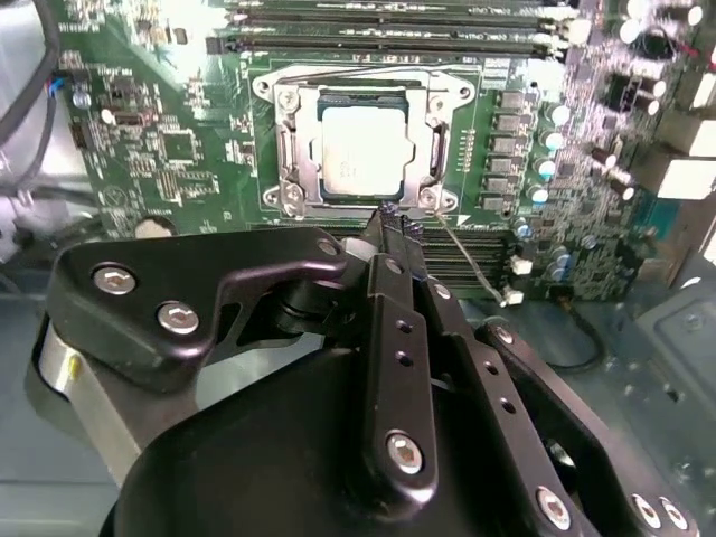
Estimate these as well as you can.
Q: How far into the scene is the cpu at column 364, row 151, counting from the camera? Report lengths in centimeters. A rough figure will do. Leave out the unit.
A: 21
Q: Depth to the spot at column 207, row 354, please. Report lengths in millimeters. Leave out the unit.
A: 71
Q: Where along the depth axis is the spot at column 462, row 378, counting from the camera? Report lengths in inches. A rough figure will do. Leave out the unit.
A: 4
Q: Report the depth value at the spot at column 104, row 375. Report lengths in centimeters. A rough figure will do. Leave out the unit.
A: 7
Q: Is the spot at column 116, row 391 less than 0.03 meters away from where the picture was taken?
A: No.
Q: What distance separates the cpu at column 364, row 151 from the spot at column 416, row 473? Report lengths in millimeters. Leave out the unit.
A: 174
